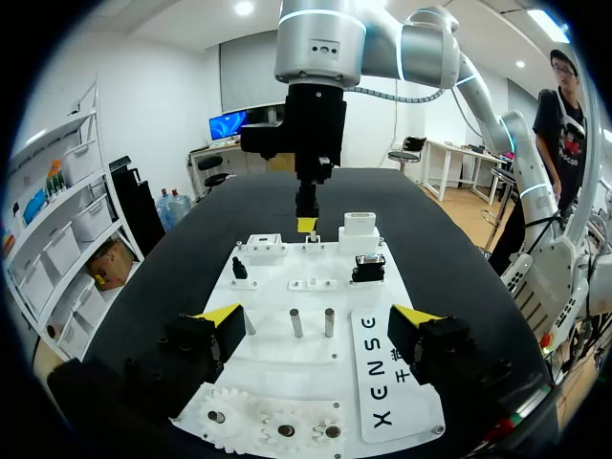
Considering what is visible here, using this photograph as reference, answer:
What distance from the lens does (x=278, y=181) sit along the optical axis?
65.6 cm

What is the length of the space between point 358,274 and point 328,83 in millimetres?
215

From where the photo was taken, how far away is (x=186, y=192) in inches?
88.27

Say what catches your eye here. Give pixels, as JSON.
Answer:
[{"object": "white gears", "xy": [273, 426]}]

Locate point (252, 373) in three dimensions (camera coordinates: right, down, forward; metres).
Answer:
(-0.059, 0.132, 0.151)

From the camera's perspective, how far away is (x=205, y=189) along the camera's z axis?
2508 mm

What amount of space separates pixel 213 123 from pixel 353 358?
10.611ft

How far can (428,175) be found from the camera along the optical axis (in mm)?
2489

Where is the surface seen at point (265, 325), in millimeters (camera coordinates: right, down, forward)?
(-54, 99, 198)

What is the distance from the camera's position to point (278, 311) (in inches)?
8.49

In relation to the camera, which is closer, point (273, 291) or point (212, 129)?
point (273, 291)

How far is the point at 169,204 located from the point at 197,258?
5.756 feet

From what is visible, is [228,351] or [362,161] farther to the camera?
[362,161]

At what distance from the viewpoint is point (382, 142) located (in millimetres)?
2633

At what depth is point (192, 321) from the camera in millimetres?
70

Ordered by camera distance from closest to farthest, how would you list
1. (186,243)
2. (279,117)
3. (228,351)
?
(228,351), (186,243), (279,117)

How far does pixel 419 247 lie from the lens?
31.2 centimetres

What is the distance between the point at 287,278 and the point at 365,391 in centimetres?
17.3
